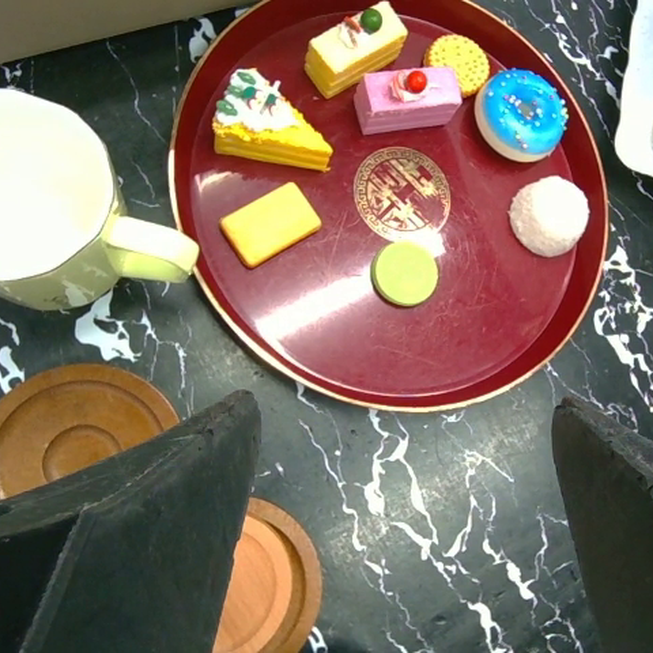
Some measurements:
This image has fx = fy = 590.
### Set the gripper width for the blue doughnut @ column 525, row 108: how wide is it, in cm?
7 centimeters

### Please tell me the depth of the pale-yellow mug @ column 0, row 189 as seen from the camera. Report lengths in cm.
24 centimeters

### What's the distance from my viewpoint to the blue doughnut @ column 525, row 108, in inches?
17 inches

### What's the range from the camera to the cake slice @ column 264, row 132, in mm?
355 millimeters

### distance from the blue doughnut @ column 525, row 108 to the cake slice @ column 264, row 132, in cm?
19 centimeters

